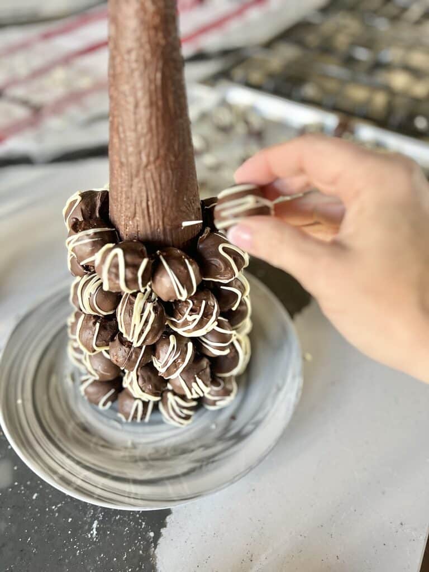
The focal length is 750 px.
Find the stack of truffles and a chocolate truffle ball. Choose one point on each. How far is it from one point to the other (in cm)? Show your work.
Stack of truffles: pixel (156, 314), depth ≈ 41.4 cm
Chocolate truffle ball: pixel (123, 266), depth ≈ 39.0 cm
Offset across the image ≈ 3.0 cm
Depth offset = 41.4 − 39.0 = 2.4 cm
Distance = √(offset across the image² + depth offset²) = √(3.0² + 2.4²) = 3.8 cm
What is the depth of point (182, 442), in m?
0.477
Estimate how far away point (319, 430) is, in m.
0.505
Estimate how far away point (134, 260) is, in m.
0.393
